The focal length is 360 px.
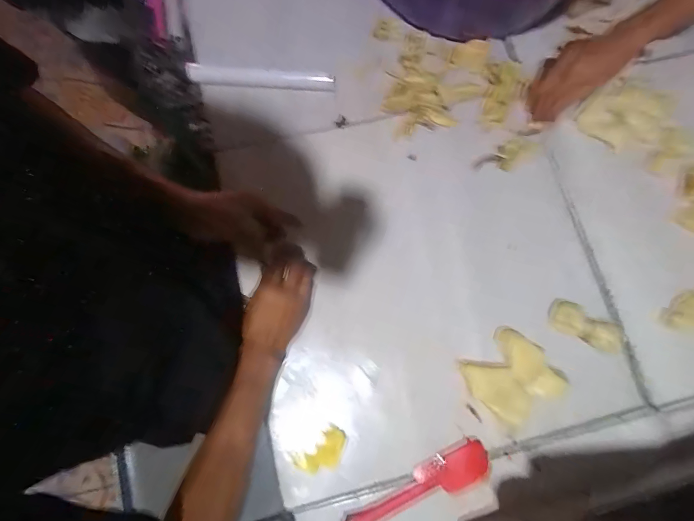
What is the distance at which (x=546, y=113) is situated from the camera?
518 millimetres

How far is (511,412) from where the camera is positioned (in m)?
0.460

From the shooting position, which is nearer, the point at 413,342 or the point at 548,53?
the point at 413,342

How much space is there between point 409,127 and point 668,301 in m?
0.440

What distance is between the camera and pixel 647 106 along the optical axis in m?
0.542

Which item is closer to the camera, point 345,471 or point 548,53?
point 345,471

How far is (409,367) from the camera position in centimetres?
48.1

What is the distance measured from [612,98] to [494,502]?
0.603 metres

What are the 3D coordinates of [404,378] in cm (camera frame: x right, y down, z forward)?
(7.7, 15.8, 47.7)

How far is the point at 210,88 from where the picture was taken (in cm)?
54.7

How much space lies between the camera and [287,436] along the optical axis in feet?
1.485

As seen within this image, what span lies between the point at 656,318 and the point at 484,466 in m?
0.315

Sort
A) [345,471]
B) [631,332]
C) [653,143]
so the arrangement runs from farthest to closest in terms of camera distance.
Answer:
[653,143] > [631,332] > [345,471]

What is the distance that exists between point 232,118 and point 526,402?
0.574 m

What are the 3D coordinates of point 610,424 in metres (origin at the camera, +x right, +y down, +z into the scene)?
(0.346, 0.215, 0.468)

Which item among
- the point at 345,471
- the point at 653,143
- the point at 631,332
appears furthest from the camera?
the point at 653,143

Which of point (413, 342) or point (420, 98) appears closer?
point (413, 342)

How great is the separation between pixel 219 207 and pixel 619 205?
1.850 ft

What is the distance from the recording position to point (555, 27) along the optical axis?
585 millimetres

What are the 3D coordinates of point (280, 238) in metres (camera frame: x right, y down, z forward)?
(-0.093, -0.031, 0.498)

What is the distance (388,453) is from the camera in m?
0.452

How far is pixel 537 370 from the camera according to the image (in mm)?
466

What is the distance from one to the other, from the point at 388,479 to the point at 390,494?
0.055 ft
